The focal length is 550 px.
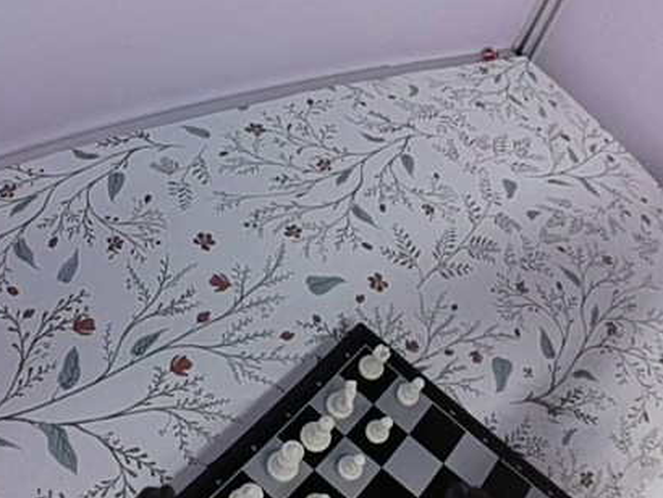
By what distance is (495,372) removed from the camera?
1.386ft

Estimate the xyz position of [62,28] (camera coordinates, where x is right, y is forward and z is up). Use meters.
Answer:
(-0.218, 0.387, 0.179)

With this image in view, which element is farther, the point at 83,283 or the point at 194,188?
the point at 194,188

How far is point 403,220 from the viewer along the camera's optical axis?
49.7cm

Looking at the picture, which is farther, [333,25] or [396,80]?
[396,80]

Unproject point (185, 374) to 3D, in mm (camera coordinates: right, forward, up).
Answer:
(-98, 356, -85)

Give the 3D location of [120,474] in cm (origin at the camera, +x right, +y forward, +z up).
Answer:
(-12.8, 30.3, -14.0)

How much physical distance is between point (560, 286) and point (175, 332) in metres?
0.354

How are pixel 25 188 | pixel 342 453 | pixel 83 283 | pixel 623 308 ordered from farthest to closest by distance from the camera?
pixel 623 308, pixel 25 188, pixel 83 283, pixel 342 453

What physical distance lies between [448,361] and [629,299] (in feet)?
0.798

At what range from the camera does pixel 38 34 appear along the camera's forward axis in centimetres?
37.8

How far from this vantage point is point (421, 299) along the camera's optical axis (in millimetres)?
447

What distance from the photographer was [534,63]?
2.575 ft

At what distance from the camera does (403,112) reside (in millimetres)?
601

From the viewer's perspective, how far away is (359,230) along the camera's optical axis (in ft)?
1.557

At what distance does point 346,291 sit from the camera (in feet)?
1.420

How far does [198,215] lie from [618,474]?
41.1cm

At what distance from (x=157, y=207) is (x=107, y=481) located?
22.1 cm

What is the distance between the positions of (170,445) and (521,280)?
0.337 m

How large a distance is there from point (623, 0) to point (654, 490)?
65.3 centimetres

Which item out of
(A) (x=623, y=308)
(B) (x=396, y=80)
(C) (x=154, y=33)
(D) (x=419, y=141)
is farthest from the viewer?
(B) (x=396, y=80)

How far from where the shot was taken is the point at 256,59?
0.551 m
